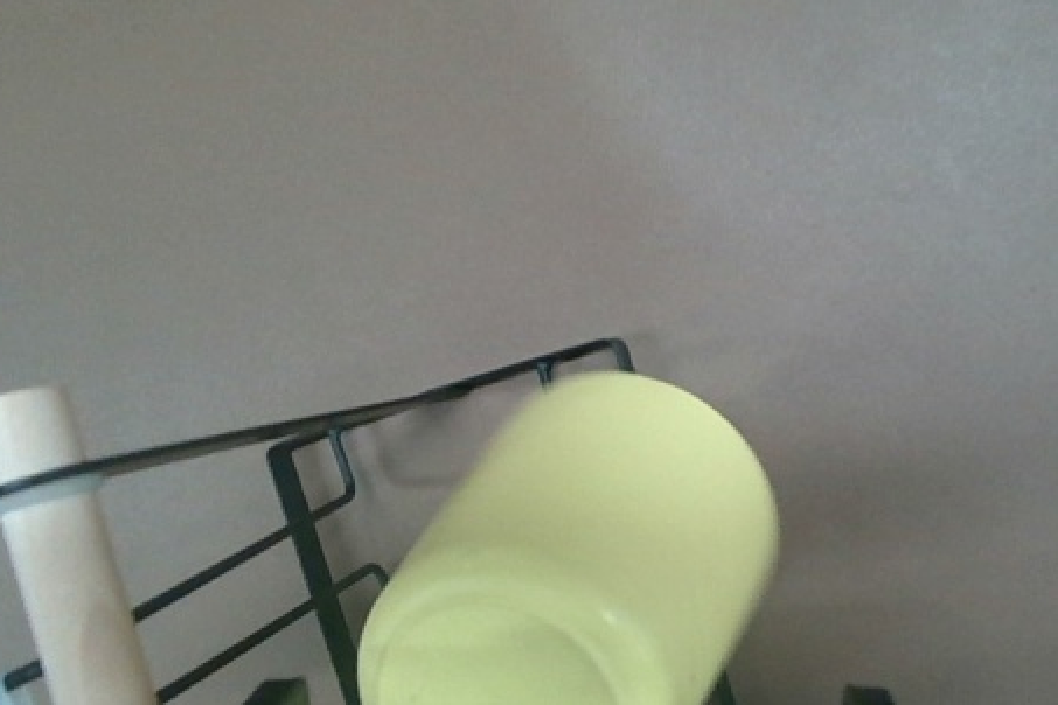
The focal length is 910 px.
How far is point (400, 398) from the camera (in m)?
0.316
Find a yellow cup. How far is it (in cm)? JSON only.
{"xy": [552, 636], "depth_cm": 14.3}
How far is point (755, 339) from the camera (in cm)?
29.2
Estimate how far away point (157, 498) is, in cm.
33.7
